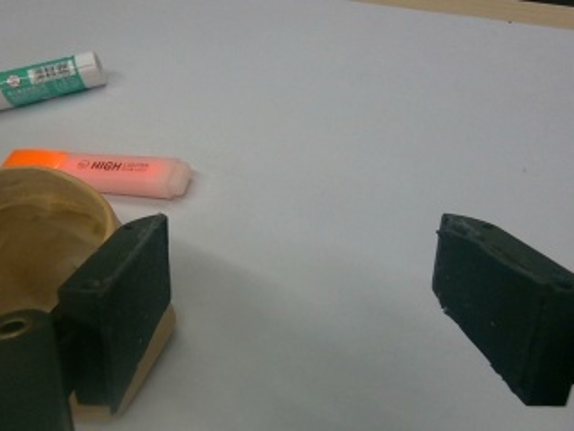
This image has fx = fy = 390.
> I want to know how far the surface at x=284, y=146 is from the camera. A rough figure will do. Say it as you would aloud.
twenty-four centimetres
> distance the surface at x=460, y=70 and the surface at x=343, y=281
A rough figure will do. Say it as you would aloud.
nineteen centimetres
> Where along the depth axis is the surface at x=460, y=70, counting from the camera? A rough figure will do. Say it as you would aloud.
twenty-eight centimetres
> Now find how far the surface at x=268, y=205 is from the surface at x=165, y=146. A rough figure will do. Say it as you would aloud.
nine centimetres
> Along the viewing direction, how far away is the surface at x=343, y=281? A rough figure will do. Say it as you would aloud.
eighteen centimetres
